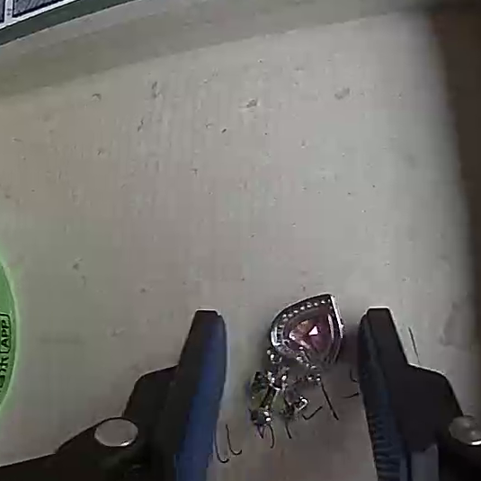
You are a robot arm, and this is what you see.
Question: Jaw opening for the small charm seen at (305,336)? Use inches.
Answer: 0.6 in

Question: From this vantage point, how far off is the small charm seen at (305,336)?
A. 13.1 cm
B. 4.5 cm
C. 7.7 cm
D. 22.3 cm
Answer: A.

